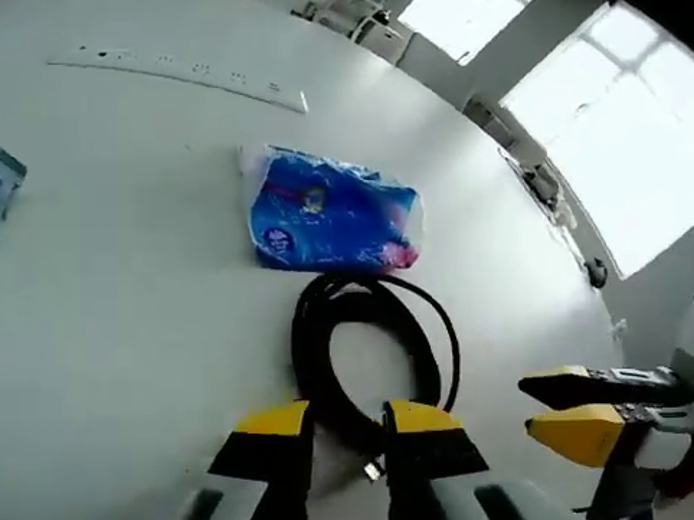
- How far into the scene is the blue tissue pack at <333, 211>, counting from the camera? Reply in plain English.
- Around 8.4 inches.
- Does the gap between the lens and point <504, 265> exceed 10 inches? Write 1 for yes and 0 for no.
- 1
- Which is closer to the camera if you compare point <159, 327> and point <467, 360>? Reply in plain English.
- Point <159, 327> is the nearer one.
